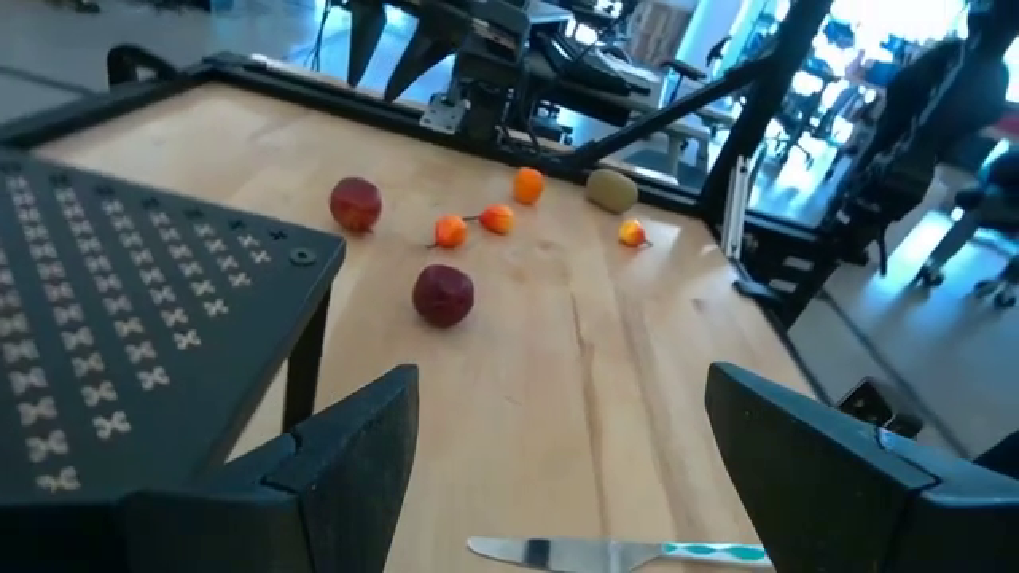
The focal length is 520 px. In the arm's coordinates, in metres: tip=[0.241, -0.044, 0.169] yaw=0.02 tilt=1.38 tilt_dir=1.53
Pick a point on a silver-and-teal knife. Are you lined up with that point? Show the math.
Silver-and-teal knife: at (518, 549)
Spot straight below the gripper: below the image
Error right in the image ≈ 0.044 m
Error up in the image ≈ 0.074 m
Image right, in the arm's axes = (cos(yaw), sin(yaw)) = (cos(0.02), sin(0.02)) = (1.000, 0.020)
Image up, in the arm's axes = (-sin(yaw), cos(yaw)) = (-0.020, 1.000)
Move = error right × image right + error up × image up = 0.044 × (1.000, 0.020) + 0.074 × (-0.020, 1.000) = (0.043, 0.075) m
Goal = tip + move = (0.241, -0.044) + (0.043, 0.075) = (0.284, 0.031) m
Distance to move = √(0.043² + 0.075²) = 0.086 m
Lined up (within 0.02 m)? 0.086 ≥ 0.02, so no
